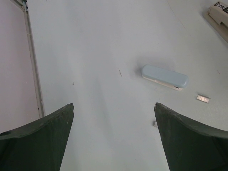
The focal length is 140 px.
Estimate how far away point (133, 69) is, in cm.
37.8
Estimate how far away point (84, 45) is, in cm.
41.6
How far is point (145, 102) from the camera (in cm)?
36.0
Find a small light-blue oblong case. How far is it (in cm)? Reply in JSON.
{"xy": [164, 76], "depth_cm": 31.4}
